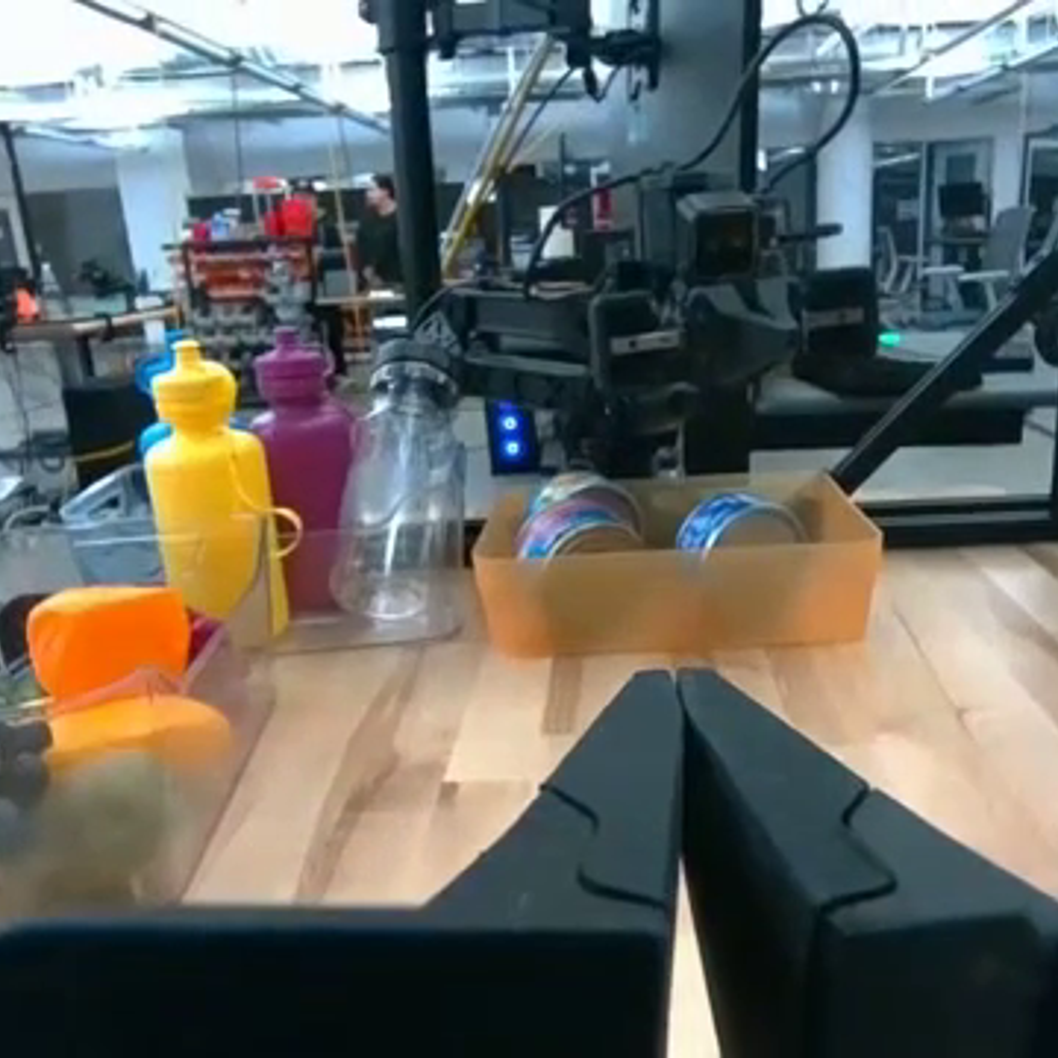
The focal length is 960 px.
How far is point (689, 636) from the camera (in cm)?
59.1
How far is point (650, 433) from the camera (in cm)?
74.3
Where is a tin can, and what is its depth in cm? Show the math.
Pixel: (736, 518)
Opposite edges: (684, 524), (795, 515)
Size in the image = sqrt((795 - 684)^2 + (524 - 515)^2) = 111 px
True size: about 7.1 cm
Depth = focal length * true size / size in the image = 960 * 7.1 / 111 = 61.4 cm
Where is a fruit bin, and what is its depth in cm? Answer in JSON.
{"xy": [57, 833], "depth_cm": 35.9}
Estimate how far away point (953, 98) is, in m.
4.350
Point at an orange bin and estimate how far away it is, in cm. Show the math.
Pixel: (656, 601)
Opposite edges: (474, 569), (880, 560)
Size in the image = sqrt((880 - 474)^2 + (569 - 560)^2) = 406 px
True size: about 24.6 cm
Depth = focal length * true size / size in the image = 960 * 24.6 / 406 = 58.2 cm
